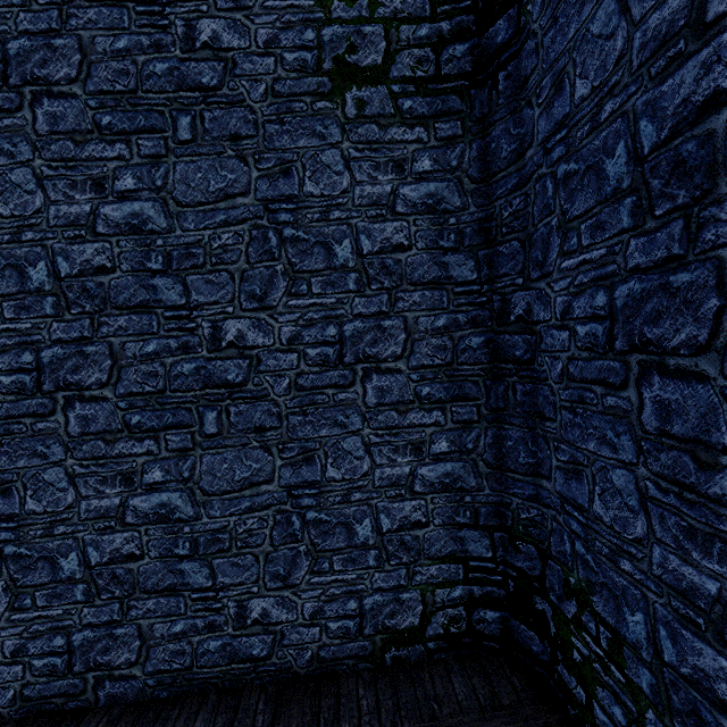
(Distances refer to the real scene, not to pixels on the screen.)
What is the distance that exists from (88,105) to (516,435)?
625 cm

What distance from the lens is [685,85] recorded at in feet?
7.02

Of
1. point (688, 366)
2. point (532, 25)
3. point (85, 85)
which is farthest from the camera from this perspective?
point (85, 85)

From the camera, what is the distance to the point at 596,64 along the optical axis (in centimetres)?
280

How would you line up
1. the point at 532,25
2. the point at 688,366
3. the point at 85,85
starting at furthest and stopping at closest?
1. the point at 85,85
2. the point at 532,25
3. the point at 688,366

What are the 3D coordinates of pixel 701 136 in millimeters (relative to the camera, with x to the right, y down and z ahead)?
(1927, -1292, 2072)

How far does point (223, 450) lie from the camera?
442cm

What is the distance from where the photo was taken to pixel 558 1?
320 cm

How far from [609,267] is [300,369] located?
10.7ft

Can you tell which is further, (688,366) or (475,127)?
(475,127)

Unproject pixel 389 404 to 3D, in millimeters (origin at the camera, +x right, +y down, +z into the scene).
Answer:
(321, 520, 4559)

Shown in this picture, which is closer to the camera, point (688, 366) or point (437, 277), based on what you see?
point (688, 366)

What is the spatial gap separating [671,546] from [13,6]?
810 cm

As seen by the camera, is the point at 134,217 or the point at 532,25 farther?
the point at 134,217

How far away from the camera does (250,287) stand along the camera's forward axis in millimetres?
4371

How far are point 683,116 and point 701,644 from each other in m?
3.26

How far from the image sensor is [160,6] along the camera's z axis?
4.17m

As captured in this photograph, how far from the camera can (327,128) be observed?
437 centimetres

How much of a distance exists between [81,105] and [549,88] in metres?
5.02

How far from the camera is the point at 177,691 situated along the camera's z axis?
4.49 meters

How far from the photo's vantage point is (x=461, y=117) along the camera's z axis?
4418mm

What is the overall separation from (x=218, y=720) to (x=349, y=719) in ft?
4.92

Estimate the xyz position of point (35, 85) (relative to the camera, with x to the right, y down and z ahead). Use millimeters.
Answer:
(-3694, -3131, 4098)
